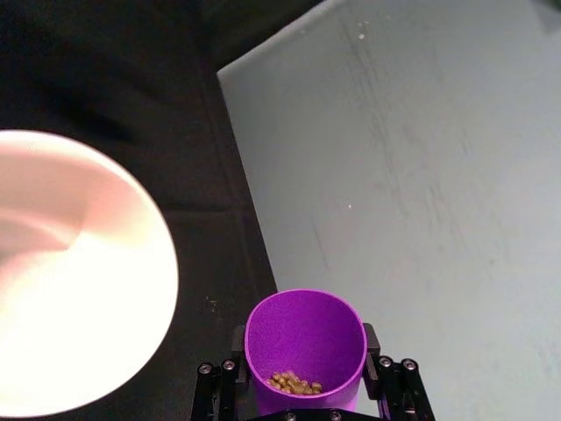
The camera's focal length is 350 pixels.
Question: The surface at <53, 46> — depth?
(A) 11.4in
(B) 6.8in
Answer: A

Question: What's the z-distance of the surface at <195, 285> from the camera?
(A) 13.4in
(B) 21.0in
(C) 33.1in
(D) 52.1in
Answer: A

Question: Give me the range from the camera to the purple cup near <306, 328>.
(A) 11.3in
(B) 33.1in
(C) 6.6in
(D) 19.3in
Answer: C

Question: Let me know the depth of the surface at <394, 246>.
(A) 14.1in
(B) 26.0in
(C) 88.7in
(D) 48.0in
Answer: B

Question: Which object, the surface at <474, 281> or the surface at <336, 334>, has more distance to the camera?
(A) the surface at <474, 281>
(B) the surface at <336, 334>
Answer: A

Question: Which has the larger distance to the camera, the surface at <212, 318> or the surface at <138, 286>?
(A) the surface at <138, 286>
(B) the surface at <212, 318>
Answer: B

